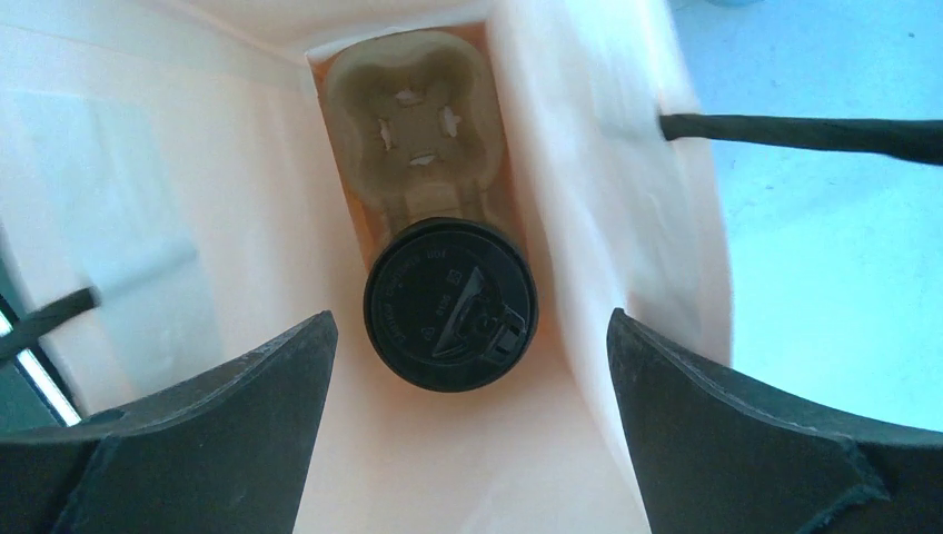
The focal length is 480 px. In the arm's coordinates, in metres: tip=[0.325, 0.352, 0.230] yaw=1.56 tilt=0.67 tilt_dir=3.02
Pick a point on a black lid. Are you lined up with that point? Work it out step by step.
Black lid: at (449, 295)
Going straight down, the gripper lands at: (455, 259)
Error right in the image ≈ -0.003 m
Error up in the image ≈ -0.018 m
Image right, in the arm's axes = (cos(yaw), sin(yaw)) = (cos(1.56), sin(1.56)) = (0.011, 1.000)
Image up, in the arm's axes = (-sin(yaw), cos(yaw)) = (-1.000, 0.011)
Move = error right * image right + error up * image up = -0.003 * (0.011, 1.000) + (-0.018) * (-1.000, 0.011) = (0.018, -0.003) m
Target = tip + move = (0.325, 0.352) + (0.018, -0.003) = (0.343, 0.349) m
Length of the move = sqrt(0.018^2 + (-0.003)^2) = 0.018 m
Lined up (within 0.02 m)? 0.018 < 0.02, so yes
